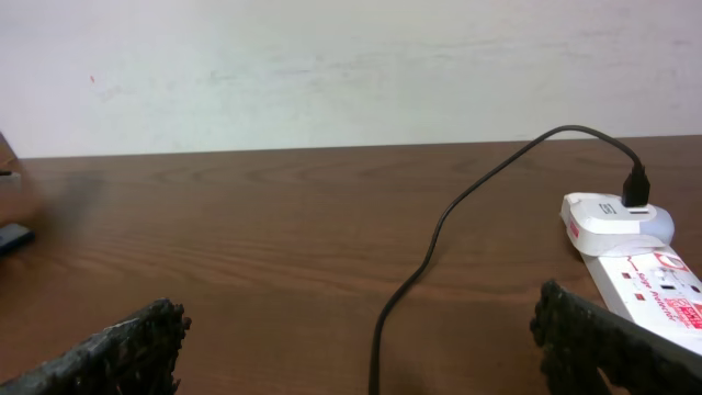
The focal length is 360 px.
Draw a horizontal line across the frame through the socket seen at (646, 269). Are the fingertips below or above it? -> below
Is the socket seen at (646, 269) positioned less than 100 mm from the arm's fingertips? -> no
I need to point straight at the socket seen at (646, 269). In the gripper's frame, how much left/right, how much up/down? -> 235 mm right; 97 mm down
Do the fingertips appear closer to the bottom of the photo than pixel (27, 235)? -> yes
